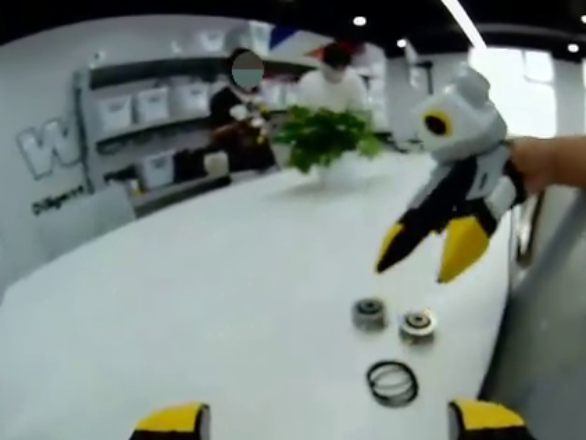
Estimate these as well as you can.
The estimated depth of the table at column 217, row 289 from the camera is 44.8 centimetres.
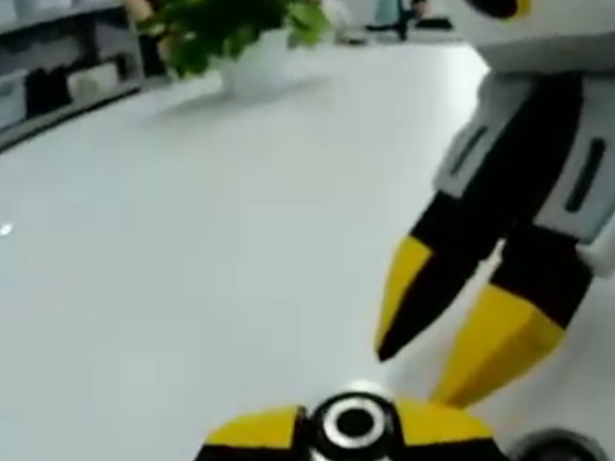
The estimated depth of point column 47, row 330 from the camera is 19.8 centimetres.
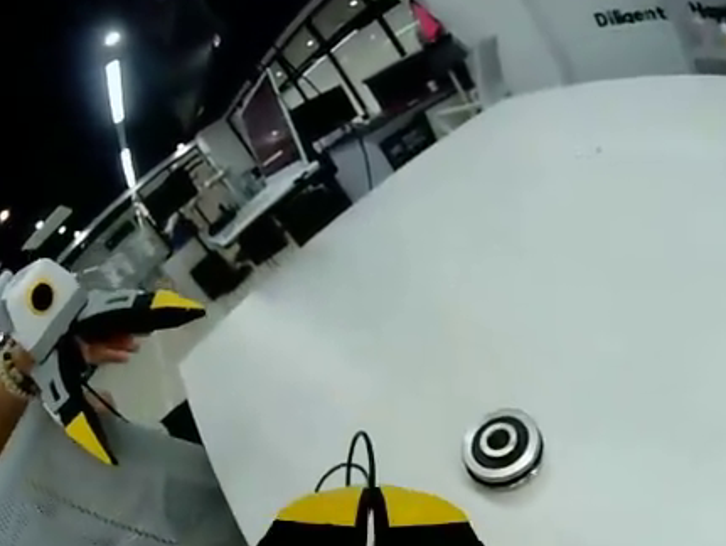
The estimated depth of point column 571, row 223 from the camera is 30.4 centimetres.
